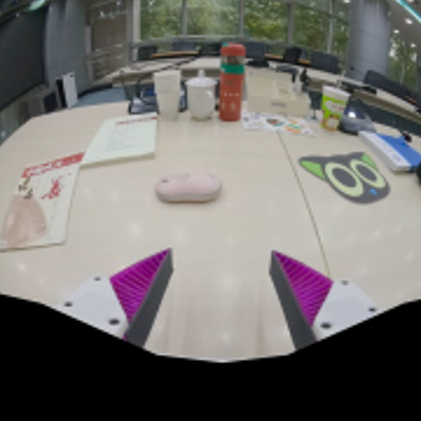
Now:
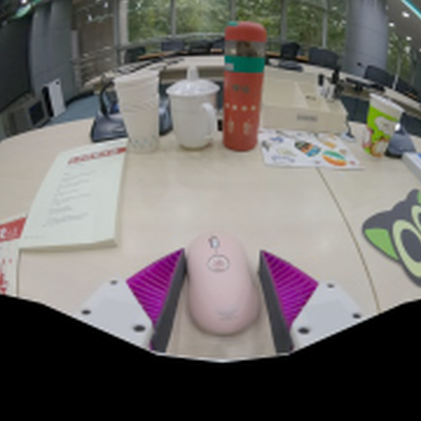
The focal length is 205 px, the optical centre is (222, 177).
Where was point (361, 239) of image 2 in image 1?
[297, 165]
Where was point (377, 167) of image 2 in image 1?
[329, 136]
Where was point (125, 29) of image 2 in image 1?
[137, 27]
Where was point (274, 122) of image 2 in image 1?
[255, 107]
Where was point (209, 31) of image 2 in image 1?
[218, 33]
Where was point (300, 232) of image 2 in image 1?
[256, 156]
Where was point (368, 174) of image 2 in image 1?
[317, 139]
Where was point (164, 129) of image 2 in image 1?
[182, 108]
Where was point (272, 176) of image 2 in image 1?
[246, 133]
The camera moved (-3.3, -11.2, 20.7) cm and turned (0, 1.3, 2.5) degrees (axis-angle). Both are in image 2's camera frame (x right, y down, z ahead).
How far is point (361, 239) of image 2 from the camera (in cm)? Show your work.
In image 1: (297, 165)
Lens distortion: too large to triangulate
Estimated depth: about 20.9 cm
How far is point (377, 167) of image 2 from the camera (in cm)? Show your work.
In image 1: (329, 136)
Lens distortion: too large to triangulate
Estimated depth: about 34.2 cm
